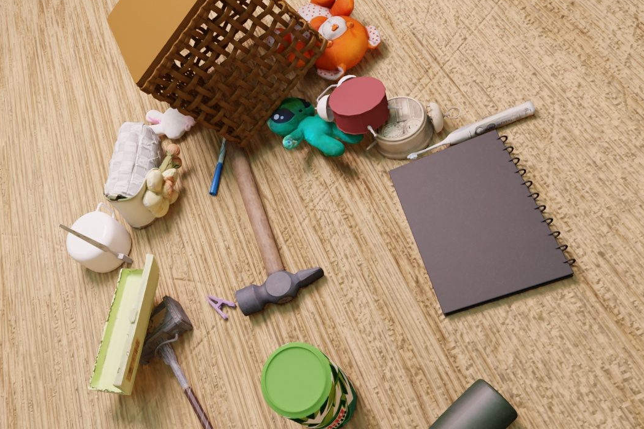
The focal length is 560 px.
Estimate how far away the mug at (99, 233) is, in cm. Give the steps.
Edges: (83, 214), (113, 270)
Physical span ~ 10.9 cm
Span in the image = sqrt((113 - 83)**2 + (270 - 214)**2) = 64 px
Depth = focal length * physical span / span in the image = 560 * 10.9 / 64 = 95.4 cm
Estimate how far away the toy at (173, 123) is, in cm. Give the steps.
Edges: (147, 111), (187, 131)
Physical span ~ 8.2 cm
Span in the image = sqrt((187 - 147)**2 + (131 - 111)**2) = 45 px
Depth = focal length * physical span / span in the image = 560 * 8.2 / 45 = 102.0 cm
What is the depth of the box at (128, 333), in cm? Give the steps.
Edges: (147, 253), (112, 393)
Physical span ~ 20.7 cm
Span in the image = sqrt((147 - 112)**2 + (393 - 253)**2) = 144 px
Depth = focal length * physical span / span in the image = 560 * 20.7 / 144 = 80.5 cm
